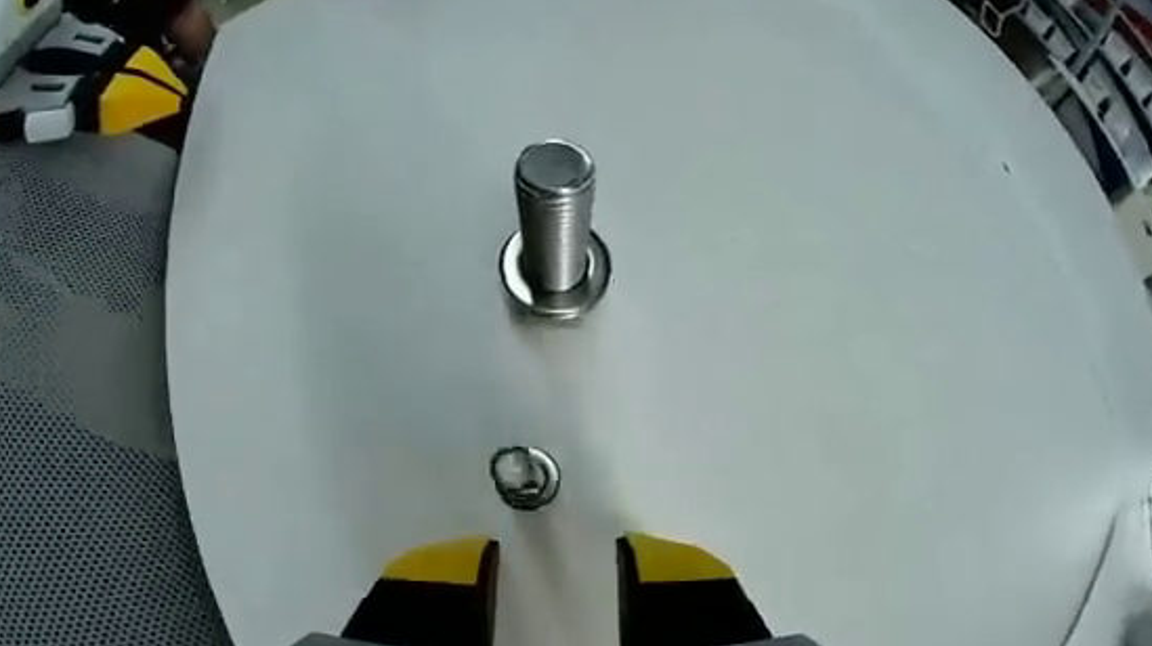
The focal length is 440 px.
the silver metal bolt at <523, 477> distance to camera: 139 mm
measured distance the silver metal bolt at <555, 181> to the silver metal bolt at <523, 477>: 91 mm
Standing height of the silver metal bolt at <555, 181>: 68 mm
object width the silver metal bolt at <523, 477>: 22 mm
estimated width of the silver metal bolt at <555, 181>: 19 mm
